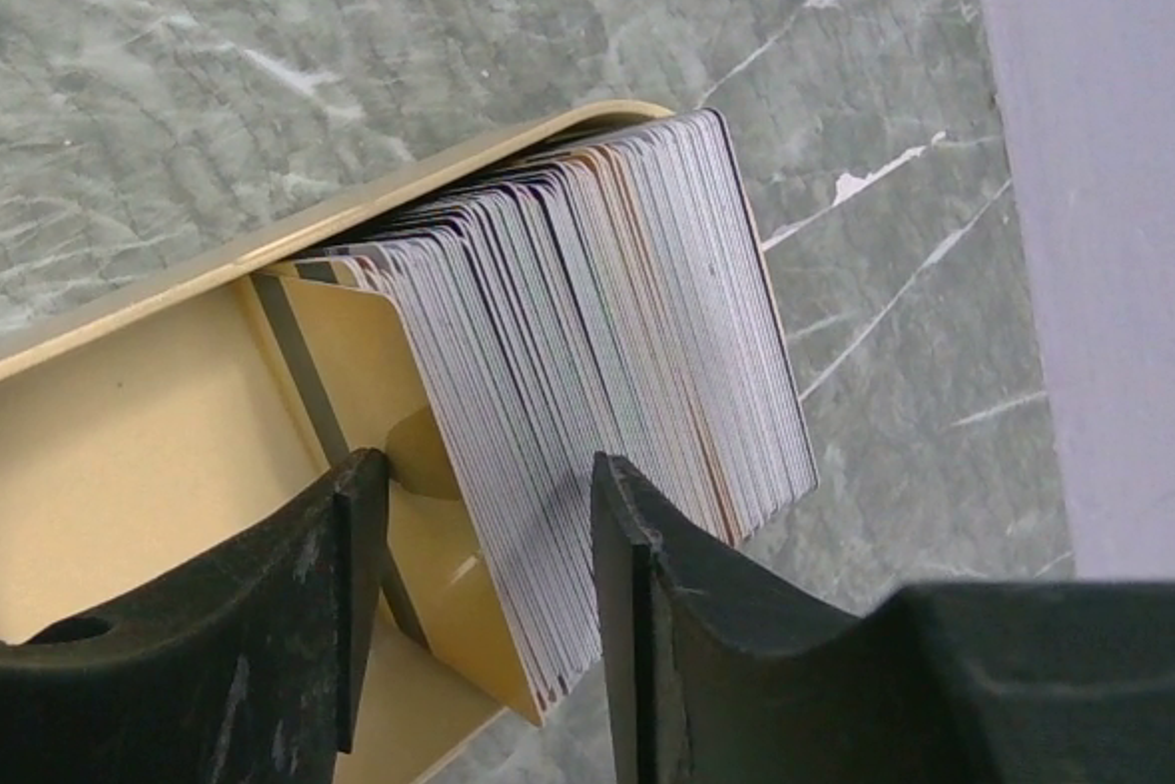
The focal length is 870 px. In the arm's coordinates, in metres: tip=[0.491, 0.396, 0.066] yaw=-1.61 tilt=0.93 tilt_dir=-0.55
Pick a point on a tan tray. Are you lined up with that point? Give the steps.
Tan tray: pixel (104, 443)
Going straight down, the gripper lands at: (488, 469)
Error right in the picture ≈ -0.054 m
Error up in the picture ≈ 0.003 m
Picture right, in the arm's axes = (cos(yaw), sin(yaw)) = (cos(-1.61), sin(-1.61)) = (-0.039, -0.999)
Picture up, in the arm's axes = (-sin(yaw), cos(yaw)) = (0.999, -0.039)
Move = error right × picture right + error up × picture up = -0.054 × (-0.039, -0.999) + 0.003 × (0.999, -0.039) = (0.005, 0.054) m
Target = tip + move = (0.491, 0.396) + (0.005, 0.054) = (0.496, 0.450) m
Distance to move = √(0.005² + 0.054²) = 0.054 m
Lined up (within 0.02 m)? 0.054 ≥ 0.02, so no
